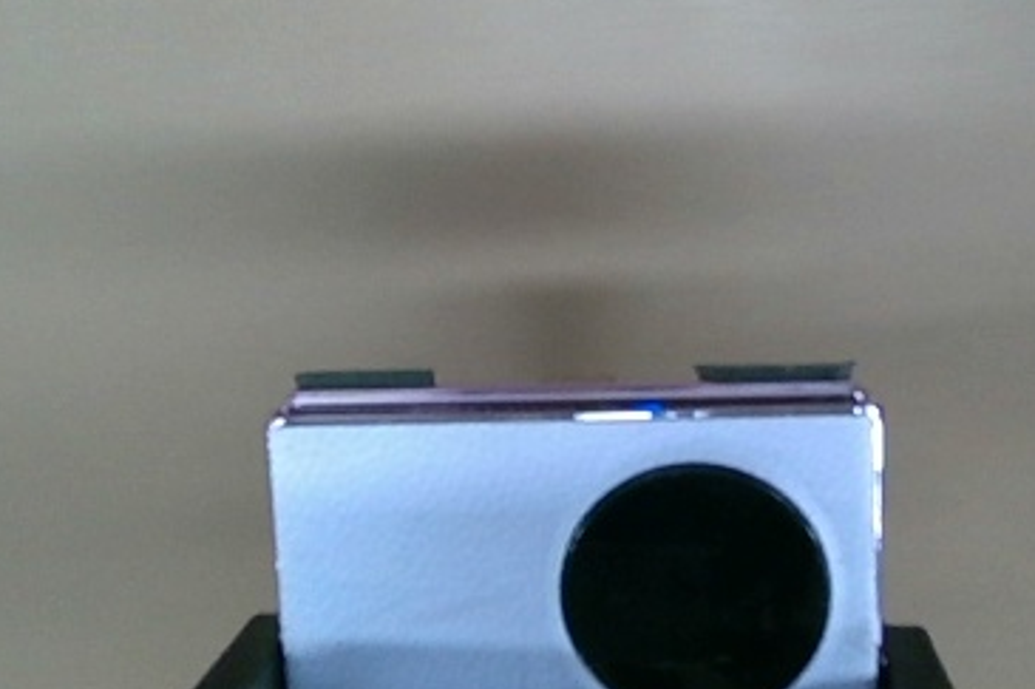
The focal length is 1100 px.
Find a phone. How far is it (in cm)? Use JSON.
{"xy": [585, 619], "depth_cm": 13.1}
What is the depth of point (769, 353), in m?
0.315
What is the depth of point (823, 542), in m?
0.128
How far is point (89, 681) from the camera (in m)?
0.326
